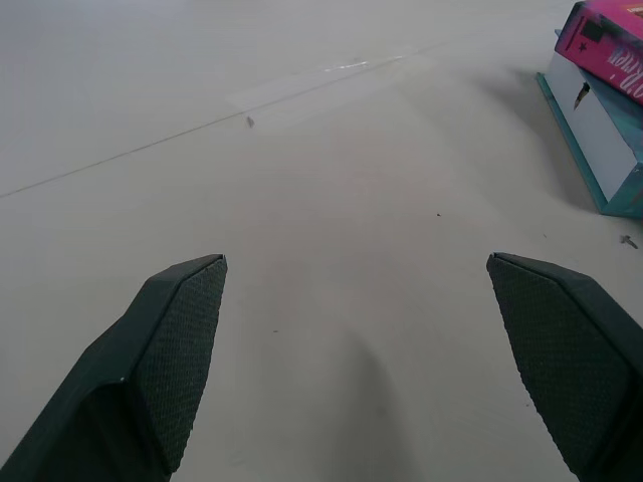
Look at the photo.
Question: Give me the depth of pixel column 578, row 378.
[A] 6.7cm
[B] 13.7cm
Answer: A

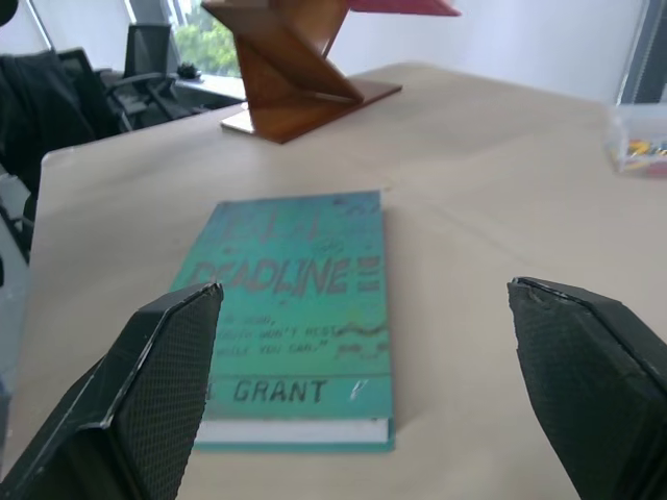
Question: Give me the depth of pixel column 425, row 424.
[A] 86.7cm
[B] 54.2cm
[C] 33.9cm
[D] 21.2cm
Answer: D

